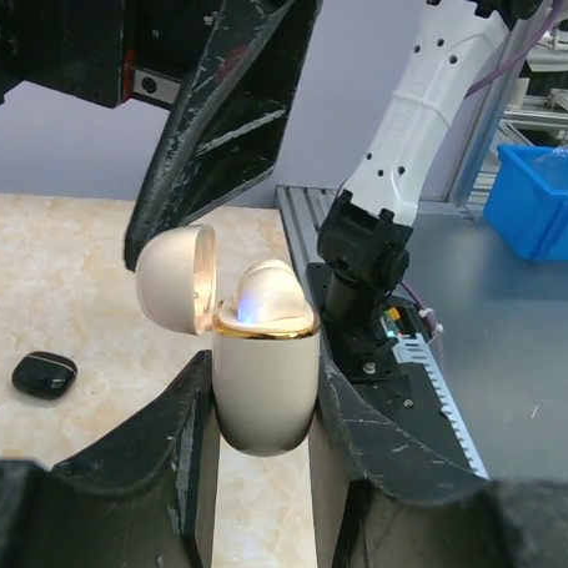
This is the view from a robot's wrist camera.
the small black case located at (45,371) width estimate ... 5.3 centimeters
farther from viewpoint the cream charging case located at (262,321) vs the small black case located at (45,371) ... the small black case
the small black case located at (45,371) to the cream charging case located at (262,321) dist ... 43.3 centimeters
